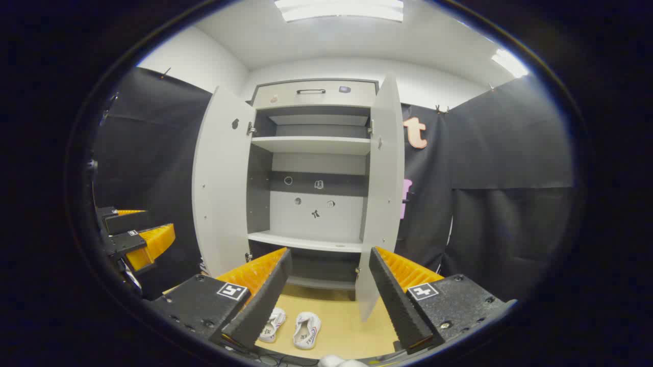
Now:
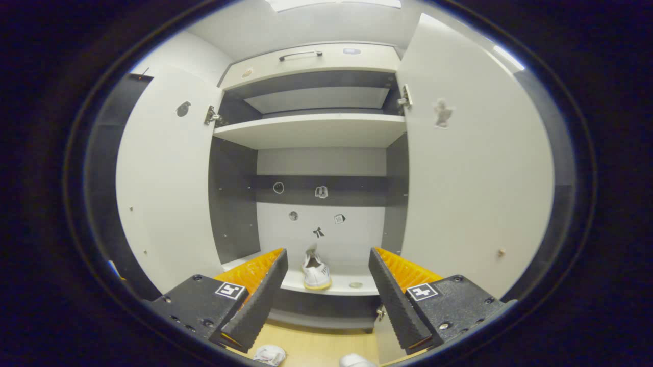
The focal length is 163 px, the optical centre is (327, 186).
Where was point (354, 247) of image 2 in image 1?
[340, 224]
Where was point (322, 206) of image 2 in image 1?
[319, 194]
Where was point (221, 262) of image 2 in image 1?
[248, 232]
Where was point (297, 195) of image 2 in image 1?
[301, 186]
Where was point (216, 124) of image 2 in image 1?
[253, 135]
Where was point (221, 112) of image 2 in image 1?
[255, 126]
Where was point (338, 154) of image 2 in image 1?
[331, 158]
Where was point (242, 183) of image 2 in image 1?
[263, 176]
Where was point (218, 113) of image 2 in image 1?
[254, 127]
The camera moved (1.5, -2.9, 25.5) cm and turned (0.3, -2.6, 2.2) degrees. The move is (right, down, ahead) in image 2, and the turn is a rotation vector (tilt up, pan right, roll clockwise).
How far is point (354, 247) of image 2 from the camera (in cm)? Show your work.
Same point in image 1: (340, 224)
Lens distortion: too large to triangulate
Estimated depth ≈ 56.3 cm
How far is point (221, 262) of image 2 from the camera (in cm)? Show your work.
Same point in image 1: (248, 232)
Lens distortion: too large to triangulate
Estimated depth ≈ 35.7 cm
